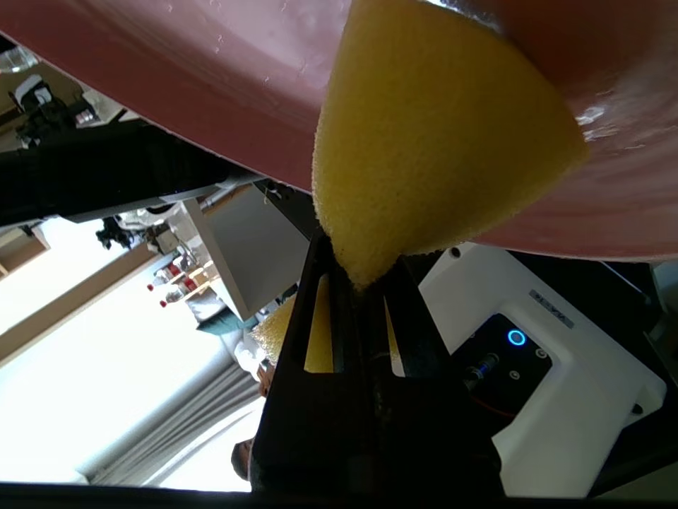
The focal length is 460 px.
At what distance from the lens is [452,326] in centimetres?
30.9

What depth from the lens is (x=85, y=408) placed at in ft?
12.205

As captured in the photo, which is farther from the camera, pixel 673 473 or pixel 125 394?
pixel 125 394

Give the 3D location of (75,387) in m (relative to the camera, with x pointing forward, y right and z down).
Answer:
(3.563, -2.172, 1.090)

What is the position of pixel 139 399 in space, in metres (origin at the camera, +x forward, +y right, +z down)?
(4.012, -1.828, 1.322)

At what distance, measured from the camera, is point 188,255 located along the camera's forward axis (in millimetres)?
1780

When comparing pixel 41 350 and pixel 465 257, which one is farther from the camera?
pixel 41 350

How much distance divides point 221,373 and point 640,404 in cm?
458.5

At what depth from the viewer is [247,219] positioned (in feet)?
5.334

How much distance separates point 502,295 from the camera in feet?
1.159

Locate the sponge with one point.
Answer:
[433, 141]

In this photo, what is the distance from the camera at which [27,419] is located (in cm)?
342.4

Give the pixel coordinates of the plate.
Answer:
(171, 63)

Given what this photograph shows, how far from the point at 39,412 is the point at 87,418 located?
0.417 meters

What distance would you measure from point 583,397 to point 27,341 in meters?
3.803

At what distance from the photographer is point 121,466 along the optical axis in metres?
4.219

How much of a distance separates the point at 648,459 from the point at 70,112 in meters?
1.964

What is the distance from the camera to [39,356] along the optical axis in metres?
3.265
